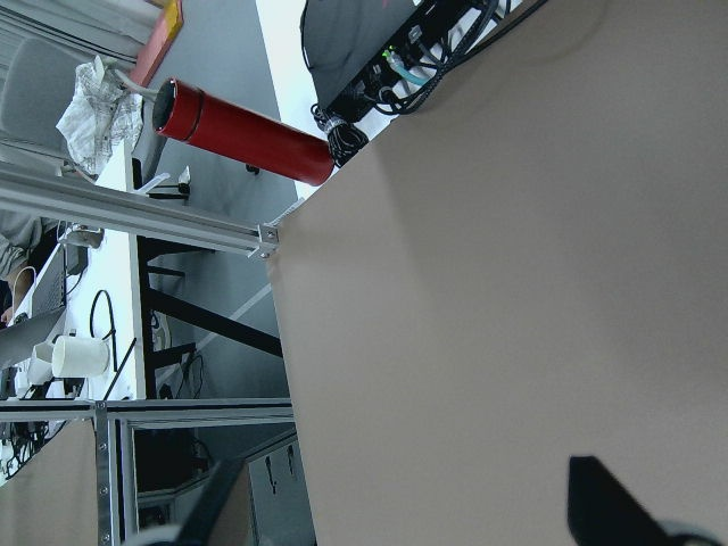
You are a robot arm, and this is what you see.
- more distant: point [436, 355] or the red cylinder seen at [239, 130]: the red cylinder seen at [239, 130]
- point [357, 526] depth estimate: 539 millimetres
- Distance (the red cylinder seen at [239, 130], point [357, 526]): 457 millimetres
